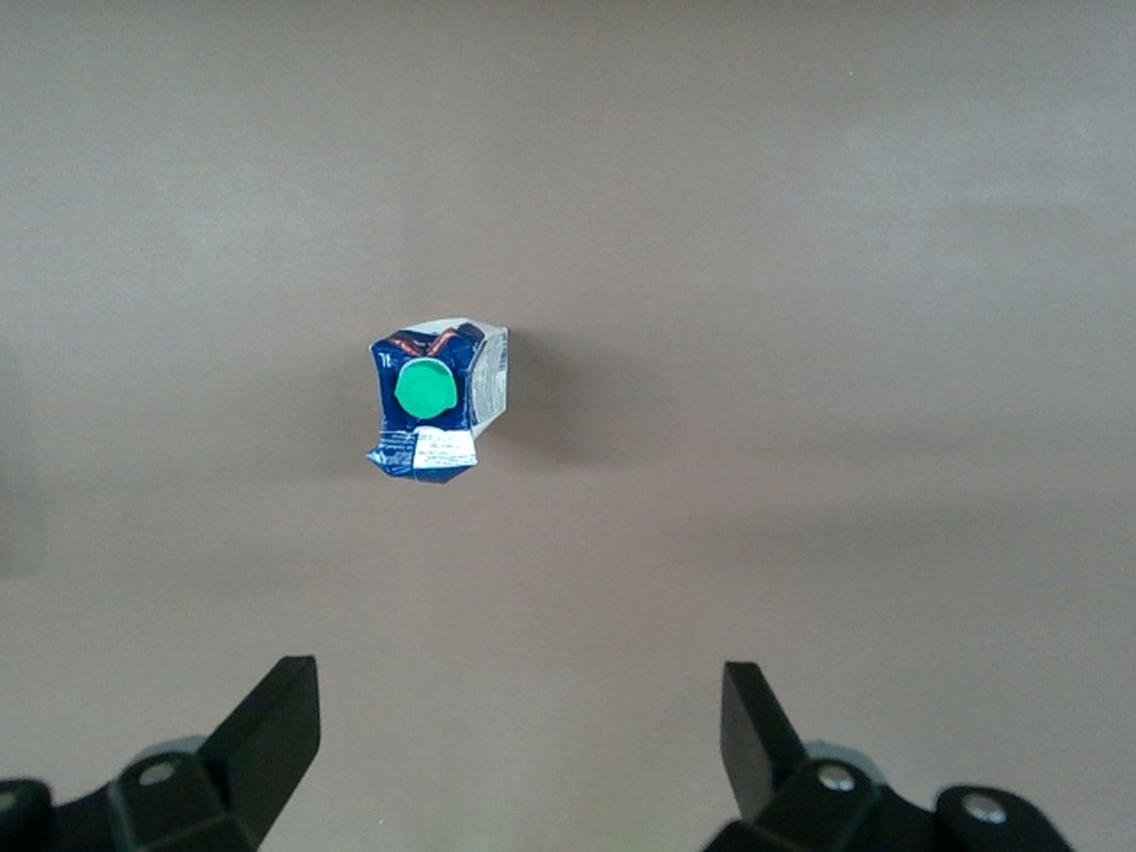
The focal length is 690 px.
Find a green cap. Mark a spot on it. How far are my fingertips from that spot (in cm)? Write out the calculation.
Where the fingertips would meet: at (527, 678), depth: about 16.4 cm
Green cap: at (423, 389), depth: about 38.2 cm
Ahead = object depth - fingertip depth = 38.2 - 16.4 = 21.8 cm
Right of the fingertips: about -7.2 cm
Down from the fingertips: about -8.2 cm
Distance = sqrt(ahead^2 + right^2 + down^2) = sqrt(21.8^2 + (-7.2)^2 + (-8.2)^2) = 24.4 cm
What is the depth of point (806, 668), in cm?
62.7
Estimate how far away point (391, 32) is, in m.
0.52
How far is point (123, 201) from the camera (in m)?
0.55
